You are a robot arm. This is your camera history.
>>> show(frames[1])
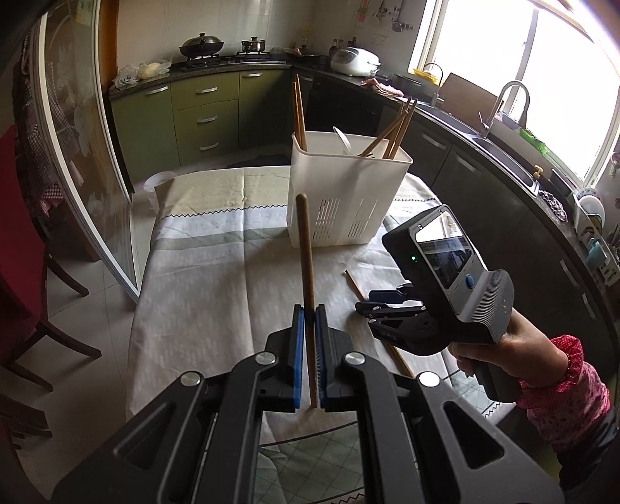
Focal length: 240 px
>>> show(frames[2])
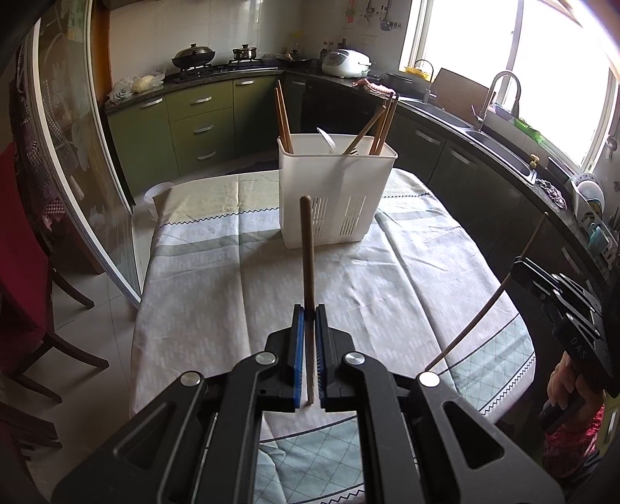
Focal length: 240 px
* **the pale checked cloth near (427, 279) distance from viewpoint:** 34.3cm.
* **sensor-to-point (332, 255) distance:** 35.7cm.
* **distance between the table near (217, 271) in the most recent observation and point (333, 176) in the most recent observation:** 20.1cm.
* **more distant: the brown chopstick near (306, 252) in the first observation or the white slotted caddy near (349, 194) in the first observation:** The white slotted caddy.
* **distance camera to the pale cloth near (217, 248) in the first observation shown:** 33.1cm.
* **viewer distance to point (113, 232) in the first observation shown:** 79.6cm.
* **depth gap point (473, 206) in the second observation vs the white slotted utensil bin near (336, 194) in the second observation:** 49.5cm.
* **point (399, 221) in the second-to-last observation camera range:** 42.4cm.
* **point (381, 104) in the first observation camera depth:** 95.9cm.
